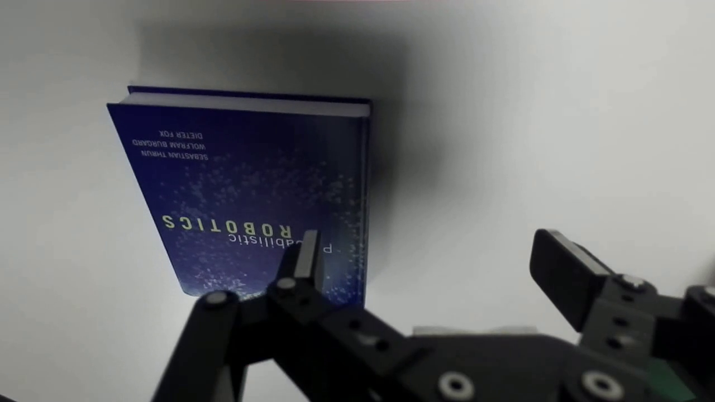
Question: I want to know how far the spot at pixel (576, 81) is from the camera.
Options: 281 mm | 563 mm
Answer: 281 mm

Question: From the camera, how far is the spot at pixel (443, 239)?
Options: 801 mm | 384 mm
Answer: 384 mm

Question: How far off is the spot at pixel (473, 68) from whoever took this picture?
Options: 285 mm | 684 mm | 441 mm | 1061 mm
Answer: 285 mm

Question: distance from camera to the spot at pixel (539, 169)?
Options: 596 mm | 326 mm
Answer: 326 mm

